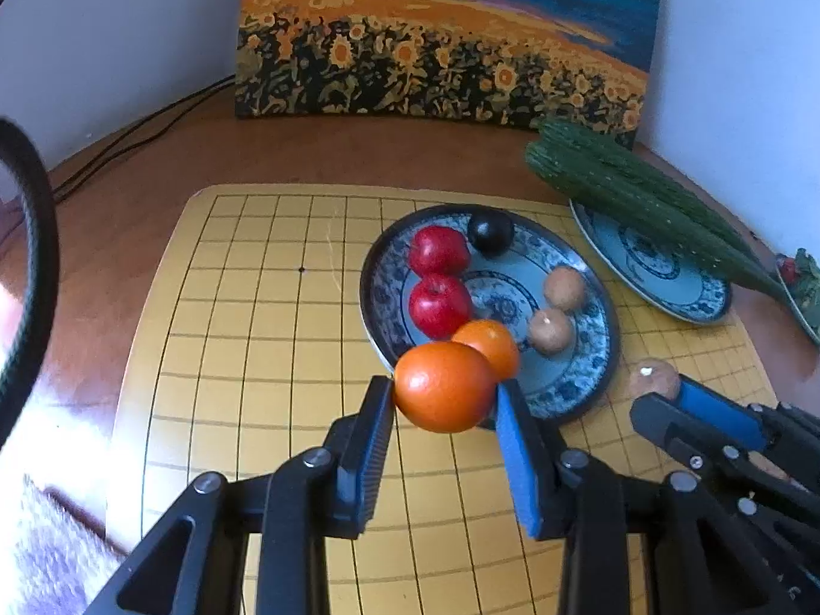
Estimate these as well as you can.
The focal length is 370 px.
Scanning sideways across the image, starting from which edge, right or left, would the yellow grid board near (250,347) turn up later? right
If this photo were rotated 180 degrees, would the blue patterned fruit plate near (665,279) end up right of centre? no
